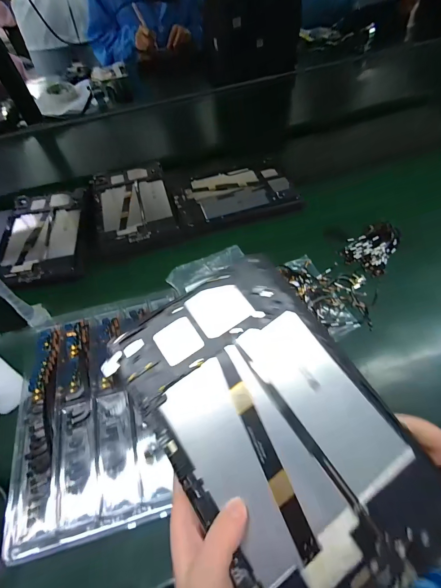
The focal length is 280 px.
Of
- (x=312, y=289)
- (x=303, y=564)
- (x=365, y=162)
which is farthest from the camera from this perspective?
(x=365, y=162)

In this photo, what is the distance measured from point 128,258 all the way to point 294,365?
371 mm

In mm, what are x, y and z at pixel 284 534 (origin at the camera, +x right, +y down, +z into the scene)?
(41, 155, 181)

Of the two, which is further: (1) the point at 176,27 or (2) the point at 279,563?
(1) the point at 176,27

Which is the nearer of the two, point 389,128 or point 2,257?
point 2,257

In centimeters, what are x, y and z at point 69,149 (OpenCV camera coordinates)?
(-53.2, -51.1, 99.6)

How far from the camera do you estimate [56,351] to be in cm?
38.9

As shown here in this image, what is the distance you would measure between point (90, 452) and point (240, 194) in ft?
1.598

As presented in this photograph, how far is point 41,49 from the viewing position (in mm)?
1471

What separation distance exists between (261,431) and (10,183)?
1561mm

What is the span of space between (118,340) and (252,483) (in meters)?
0.144

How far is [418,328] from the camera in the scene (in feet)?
1.324

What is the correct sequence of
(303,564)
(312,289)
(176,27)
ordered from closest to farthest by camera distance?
(303,564), (312,289), (176,27)

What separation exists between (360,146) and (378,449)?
1503mm

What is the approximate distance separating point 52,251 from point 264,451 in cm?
49.7

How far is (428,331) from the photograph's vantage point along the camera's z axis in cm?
40.2

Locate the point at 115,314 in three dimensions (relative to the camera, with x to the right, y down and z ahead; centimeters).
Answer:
(-16.0, 3.2, 42.9)

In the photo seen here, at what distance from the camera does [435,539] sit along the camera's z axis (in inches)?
6.96

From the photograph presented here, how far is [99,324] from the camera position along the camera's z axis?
417 millimetres

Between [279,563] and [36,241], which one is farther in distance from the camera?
[36,241]

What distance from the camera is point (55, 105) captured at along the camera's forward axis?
35.08 inches

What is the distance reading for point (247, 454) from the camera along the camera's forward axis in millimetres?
200

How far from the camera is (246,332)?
23.5 cm
